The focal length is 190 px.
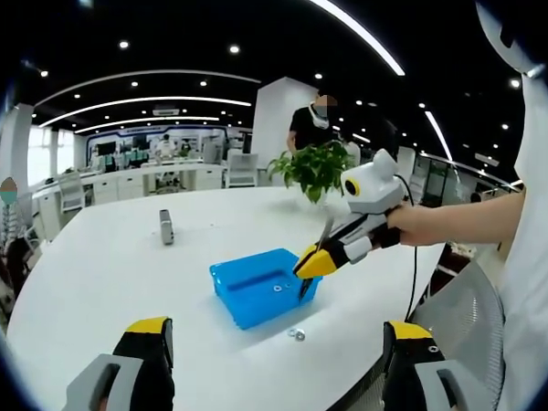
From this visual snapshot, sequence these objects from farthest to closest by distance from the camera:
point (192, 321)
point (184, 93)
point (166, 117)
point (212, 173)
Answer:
point (166, 117) > point (184, 93) > point (212, 173) > point (192, 321)

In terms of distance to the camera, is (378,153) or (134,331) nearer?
(134,331)

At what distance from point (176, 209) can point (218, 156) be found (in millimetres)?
2812

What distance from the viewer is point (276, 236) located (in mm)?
582

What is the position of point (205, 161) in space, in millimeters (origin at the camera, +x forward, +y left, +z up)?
(3273, 1222, 821)

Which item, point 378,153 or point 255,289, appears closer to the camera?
point 378,153

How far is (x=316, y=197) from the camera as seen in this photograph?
77.4 cm

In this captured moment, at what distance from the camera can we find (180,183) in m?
4.154

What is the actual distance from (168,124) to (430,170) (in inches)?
300.44

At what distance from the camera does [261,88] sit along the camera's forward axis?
339.6 cm

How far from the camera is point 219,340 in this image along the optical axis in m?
0.215

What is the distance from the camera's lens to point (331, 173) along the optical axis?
74.8cm

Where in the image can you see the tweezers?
(324, 233)

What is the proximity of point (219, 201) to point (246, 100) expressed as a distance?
448.7cm

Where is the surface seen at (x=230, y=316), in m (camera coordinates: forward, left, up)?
(0.264, 0.071, -0.174)

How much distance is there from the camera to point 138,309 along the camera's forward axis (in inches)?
9.16

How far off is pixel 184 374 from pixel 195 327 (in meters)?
0.084

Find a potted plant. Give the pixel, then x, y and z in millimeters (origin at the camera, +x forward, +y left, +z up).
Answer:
(313,169), at (722, -151, 140)

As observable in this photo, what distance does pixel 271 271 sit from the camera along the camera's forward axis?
1.264 ft
